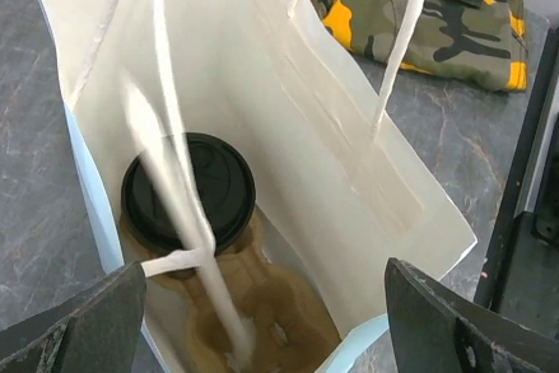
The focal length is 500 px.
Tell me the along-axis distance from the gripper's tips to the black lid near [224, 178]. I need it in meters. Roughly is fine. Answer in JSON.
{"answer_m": 0.15}
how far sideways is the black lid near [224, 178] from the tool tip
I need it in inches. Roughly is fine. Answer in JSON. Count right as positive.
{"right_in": -1}
